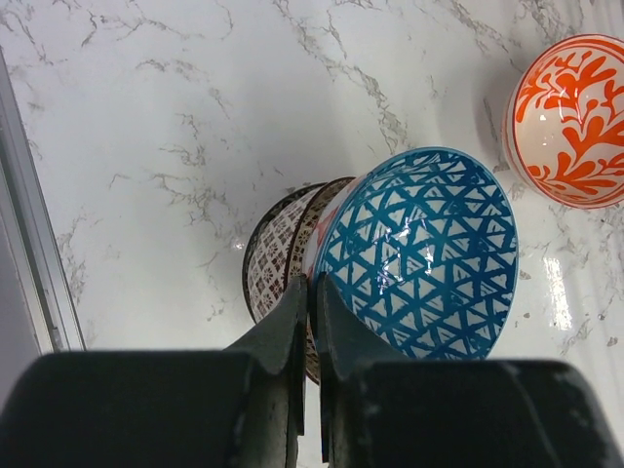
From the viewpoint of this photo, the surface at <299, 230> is 18.0 centimeters away.
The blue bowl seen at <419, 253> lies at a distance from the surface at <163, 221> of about 18.6 centimeters.
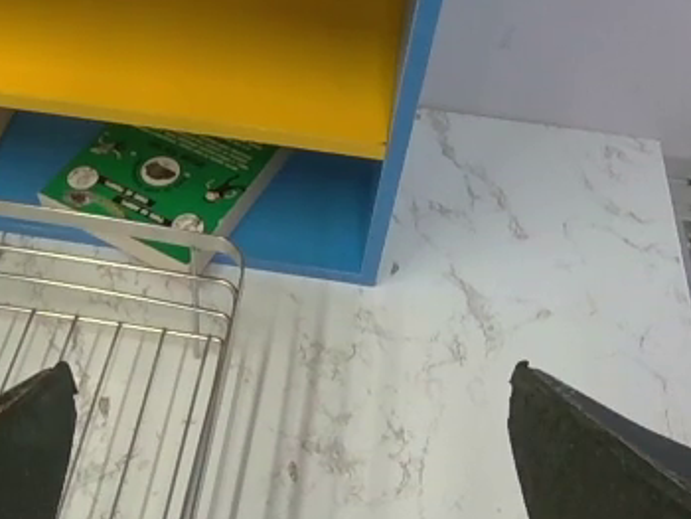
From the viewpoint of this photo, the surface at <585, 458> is 11.2 centimeters away.
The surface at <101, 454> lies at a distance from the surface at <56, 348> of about 8.5 centimeters.
